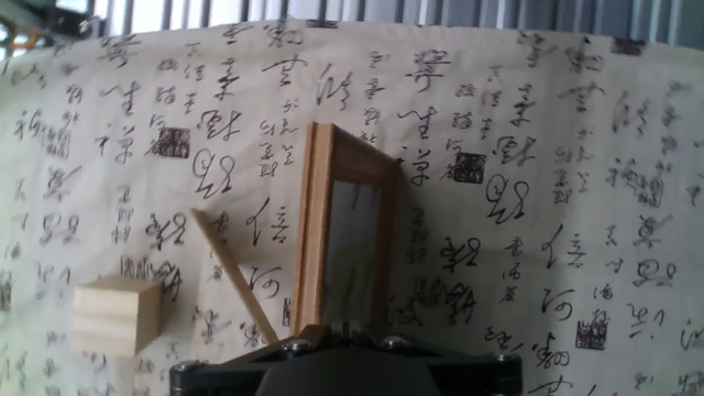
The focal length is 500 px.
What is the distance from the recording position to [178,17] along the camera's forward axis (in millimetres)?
439

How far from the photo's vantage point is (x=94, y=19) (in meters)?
0.439

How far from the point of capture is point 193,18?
0.440 m
